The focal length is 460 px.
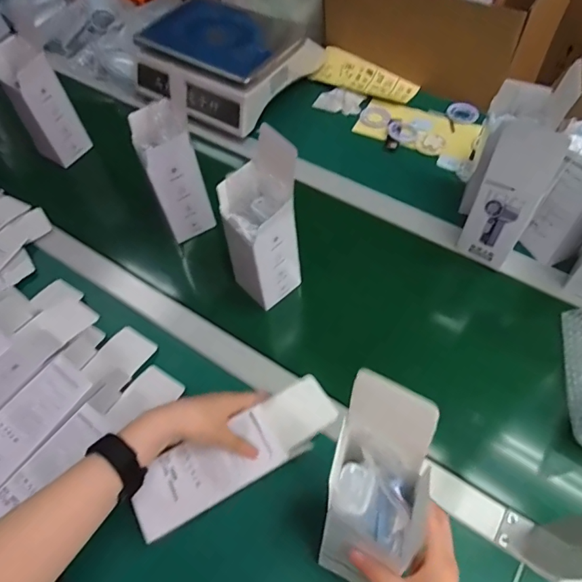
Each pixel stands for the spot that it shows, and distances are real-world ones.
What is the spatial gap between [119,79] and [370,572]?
932mm

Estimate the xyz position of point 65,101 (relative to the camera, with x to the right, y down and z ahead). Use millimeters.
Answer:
(-384, -322, 780)

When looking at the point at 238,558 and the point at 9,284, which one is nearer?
the point at 238,558

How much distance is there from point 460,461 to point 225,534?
30.27 inches

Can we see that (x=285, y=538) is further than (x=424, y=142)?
No

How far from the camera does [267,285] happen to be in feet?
2.055

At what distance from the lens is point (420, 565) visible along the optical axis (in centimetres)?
37.3

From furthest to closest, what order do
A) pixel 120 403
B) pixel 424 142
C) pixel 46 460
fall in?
1. pixel 424 142
2. pixel 120 403
3. pixel 46 460

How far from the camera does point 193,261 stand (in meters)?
0.972

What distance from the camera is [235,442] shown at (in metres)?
0.491

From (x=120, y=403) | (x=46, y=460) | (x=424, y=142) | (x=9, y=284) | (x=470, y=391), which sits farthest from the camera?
(x=470, y=391)

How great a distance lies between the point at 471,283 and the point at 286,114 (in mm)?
457

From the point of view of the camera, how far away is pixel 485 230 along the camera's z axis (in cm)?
63.7

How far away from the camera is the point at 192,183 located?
2.209 feet

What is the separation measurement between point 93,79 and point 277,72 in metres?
0.442

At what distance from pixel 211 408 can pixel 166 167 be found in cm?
33.5

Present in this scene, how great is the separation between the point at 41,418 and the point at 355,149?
25.37 inches

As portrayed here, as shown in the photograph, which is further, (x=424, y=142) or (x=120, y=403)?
(x=424, y=142)

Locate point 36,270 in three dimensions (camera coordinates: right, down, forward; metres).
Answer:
(-0.395, -0.031, 0.710)

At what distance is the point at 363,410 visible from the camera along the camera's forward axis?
378mm

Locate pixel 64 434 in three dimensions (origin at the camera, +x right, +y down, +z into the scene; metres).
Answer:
(-0.260, 0.164, 0.525)

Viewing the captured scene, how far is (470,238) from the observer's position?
2.186ft

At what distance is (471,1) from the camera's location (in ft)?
2.690
